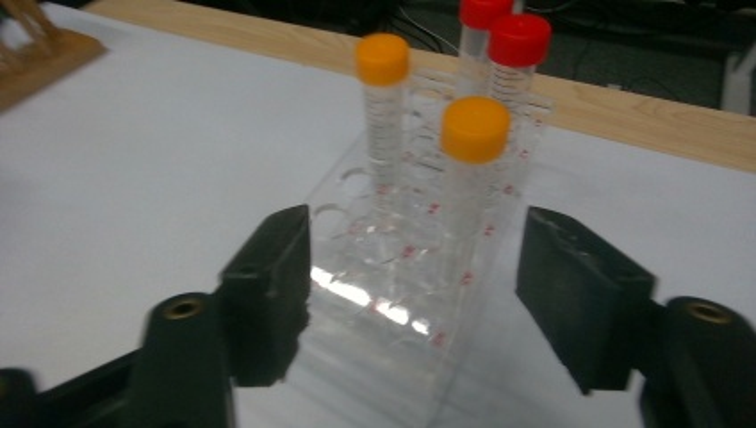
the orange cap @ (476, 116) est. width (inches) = 0.8
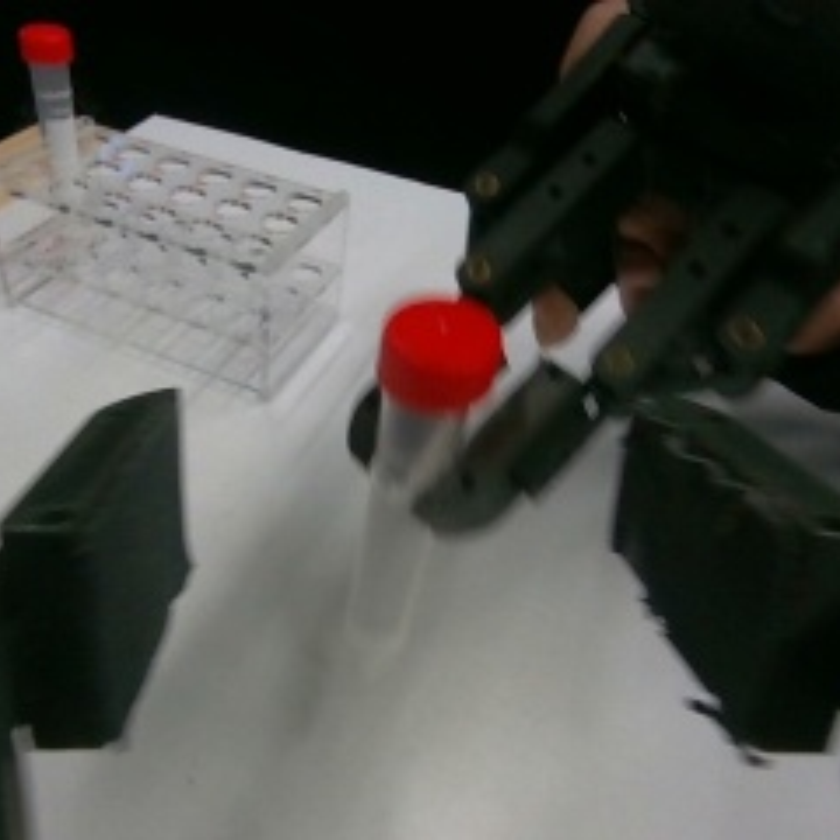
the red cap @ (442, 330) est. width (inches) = 0.8
